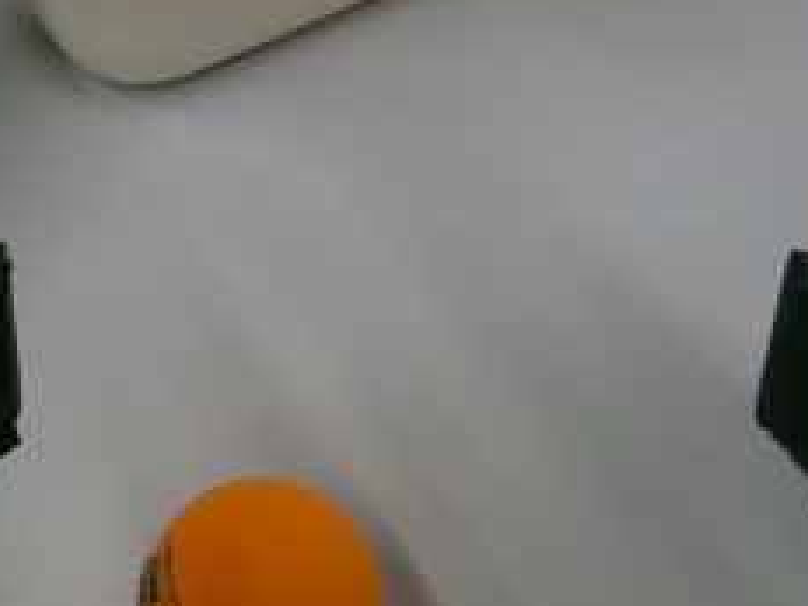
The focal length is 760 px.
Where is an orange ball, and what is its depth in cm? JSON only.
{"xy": [264, 558], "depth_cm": 11.5}
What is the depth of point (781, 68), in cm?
22.6
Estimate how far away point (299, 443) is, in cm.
16.5
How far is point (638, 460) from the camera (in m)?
0.155
